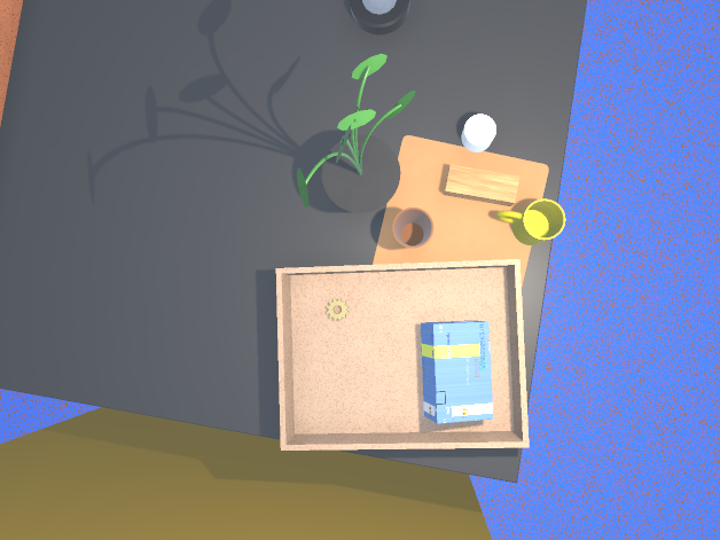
Between the mug at <538, 221> and the block at <482, 185>, the distance is 12.1 centimeters.
Between the cylinder at <478, 133> and the spot at pixel <682, 181>, the distance is 108.2 centimeters.
The mug at <538, 221> has a depth from the camera of 97.4 centimeters.
From the lens, the cup at <413, 227> is about 99.1 centimeters away.
Relative to the camera, the cylinder at <478, 133> sits at a depth of 94.6 centimeters.
Checking the block at <482, 185> against the spot at pixel <691, 267>, the one with less depth is the block at <482, 185>.
